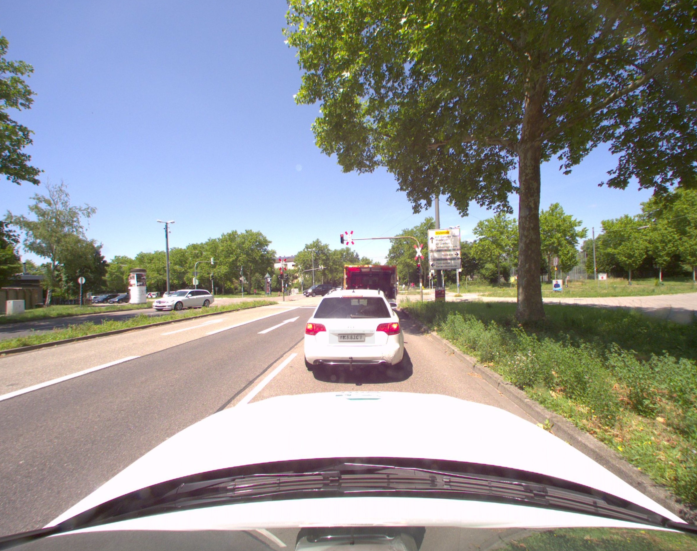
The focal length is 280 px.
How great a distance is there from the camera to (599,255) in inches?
2234

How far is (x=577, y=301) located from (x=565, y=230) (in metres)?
37.2

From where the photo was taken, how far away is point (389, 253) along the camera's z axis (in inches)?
2711

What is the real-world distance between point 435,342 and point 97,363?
7.56 metres

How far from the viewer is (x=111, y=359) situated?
6.34 m

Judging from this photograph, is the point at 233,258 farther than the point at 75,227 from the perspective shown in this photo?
Yes

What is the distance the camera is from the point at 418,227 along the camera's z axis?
59629 millimetres

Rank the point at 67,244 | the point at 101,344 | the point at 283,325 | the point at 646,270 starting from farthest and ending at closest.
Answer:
the point at 646,270 > the point at 67,244 > the point at 283,325 > the point at 101,344

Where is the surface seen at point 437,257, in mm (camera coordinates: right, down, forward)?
(5732, -1139, 18322)

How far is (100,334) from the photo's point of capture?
9489mm

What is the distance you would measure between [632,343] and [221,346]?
9235mm

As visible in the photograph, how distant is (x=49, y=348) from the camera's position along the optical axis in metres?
7.82

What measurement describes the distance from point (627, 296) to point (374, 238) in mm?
18512

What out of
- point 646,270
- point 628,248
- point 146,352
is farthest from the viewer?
point 646,270

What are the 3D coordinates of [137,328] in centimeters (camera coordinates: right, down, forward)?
(-801, 198, 1095)

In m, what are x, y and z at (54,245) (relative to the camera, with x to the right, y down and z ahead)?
(-31.72, -3.13, 31.60)

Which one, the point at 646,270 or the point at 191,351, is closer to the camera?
the point at 191,351

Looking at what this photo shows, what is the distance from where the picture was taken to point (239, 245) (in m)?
68.7

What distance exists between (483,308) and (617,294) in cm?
1448

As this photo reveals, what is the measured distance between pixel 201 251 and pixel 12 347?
248 feet

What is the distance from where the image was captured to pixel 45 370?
18.1 ft

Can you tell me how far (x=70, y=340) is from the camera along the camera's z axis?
8536 millimetres

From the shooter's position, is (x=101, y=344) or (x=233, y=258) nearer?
(x=101, y=344)
